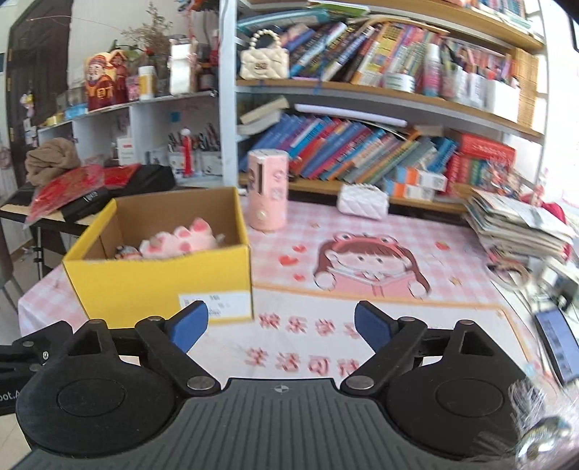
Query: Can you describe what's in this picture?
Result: A black gripper reaches toward a table with a patterned cloth, an open box holding something pink and a pink cylinder, with shelves full of books behind.
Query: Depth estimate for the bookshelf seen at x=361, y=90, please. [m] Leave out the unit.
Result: 0.569
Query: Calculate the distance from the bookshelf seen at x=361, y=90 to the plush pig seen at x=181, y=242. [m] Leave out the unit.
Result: 0.548
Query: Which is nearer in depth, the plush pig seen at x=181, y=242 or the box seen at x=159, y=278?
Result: box
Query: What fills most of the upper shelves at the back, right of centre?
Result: They are filled mostly with rows of books.
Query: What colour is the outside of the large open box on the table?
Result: Yellow
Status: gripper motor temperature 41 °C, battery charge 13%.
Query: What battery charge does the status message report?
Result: 13%
